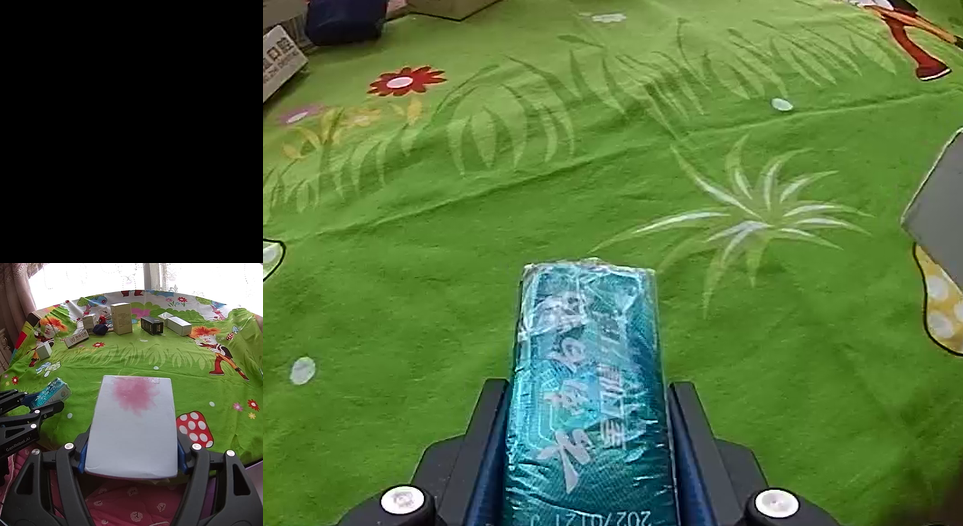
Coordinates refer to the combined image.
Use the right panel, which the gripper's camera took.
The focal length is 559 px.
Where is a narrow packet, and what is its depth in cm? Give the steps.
Position in the image: (592, 421)
Endpoints: (506, 426), (668, 433)
Size in pixels = √((668 - 506)² + (433 - 426)²) = 162 px
Real size ≈ 3.0 cm
Depth = focal length × real size / size in pixels = 559 × 3.0 / 162 = 10.4 cm
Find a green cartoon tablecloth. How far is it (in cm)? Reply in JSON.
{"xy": [596, 131], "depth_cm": 23.3}
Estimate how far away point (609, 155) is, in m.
0.221
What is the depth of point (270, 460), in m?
0.134
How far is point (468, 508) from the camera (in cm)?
7.6
